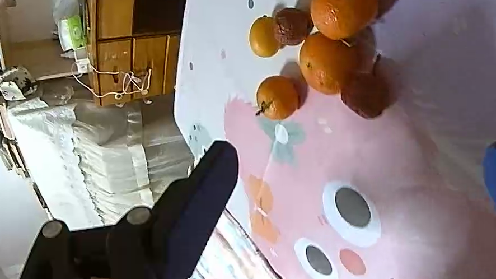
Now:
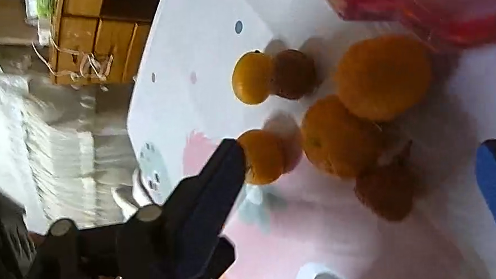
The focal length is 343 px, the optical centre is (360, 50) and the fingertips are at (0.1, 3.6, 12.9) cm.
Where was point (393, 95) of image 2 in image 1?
[352, 20]
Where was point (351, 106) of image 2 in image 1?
[327, 34]
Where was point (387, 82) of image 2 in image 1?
[346, 12]
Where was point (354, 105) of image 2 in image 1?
[329, 33]
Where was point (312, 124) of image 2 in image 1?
[305, 56]
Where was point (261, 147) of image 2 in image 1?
[279, 87]
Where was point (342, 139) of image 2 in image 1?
[325, 58]
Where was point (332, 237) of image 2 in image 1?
[340, 151]
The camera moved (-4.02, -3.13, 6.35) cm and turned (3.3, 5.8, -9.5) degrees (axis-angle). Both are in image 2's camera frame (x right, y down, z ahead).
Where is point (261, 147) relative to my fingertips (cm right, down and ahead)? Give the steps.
In image 1: (279, 87)
Lens distortion: too large to triangulate
Depth ≈ 21.3 cm
Right of the camera ≈ -6.5 cm
Down from the camera ≈ 6.4 cm
Offset = (right, down, depth) − fingertips = (-6.5, 6.4, 21.3) − (0.1, 3.6, 12.9) = (-6.6, 2.8, 8.4) cm
Would the fingertips close on that exact spot? no
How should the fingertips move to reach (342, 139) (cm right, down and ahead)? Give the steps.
In image 1: (325, 58)
Lens distortion: small
Without the rotation = (325, 58) rotated by (-3.3, -5.8, 9.5) degrees = (287, 69)
Shift in y = 69 − 139 = -70 px
Pixels from centre = 69 − 50 = 19 px
Depth = (focal length × move down − pixels from centre × move ahead) / shift = (343 × (-3.13) − 19 × 6.35) / (-70) = (-1073.59 − 120.65) / (-70) = -1194.24 / (-70) = 17.1 cm
Right of the camera = (x − centre x) × depth / focal length = (342 − 360) × 17.1 / 343 = -0.9 cm
Down from the camera = (y − centre y) × depth / focal length = (139 − 50) × 17.1 / 343 = 4.4 cm
Offset = (right, down, depth) − fingertips = (-0.9, 4.4, 17.1) − (0.1, 3.6, 12.9) = (-1.0, 0.8, 4.2) cm
Would the fingertips close on that exact spot? no
